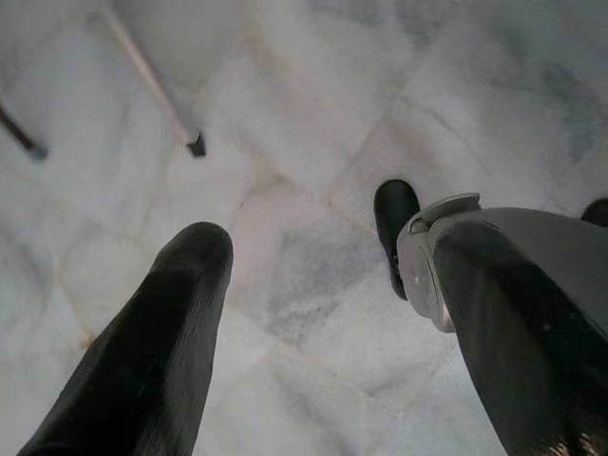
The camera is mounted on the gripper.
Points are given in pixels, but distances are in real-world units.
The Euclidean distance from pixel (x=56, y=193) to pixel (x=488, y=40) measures 73.8cm.
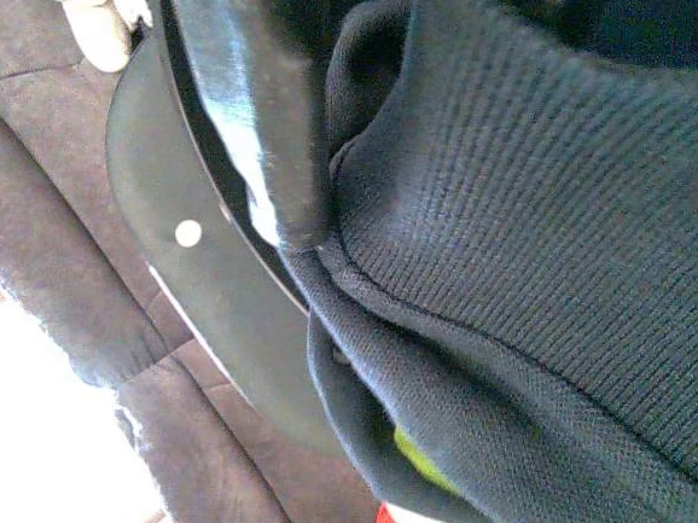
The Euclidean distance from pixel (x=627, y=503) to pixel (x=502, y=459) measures 1.9cm.
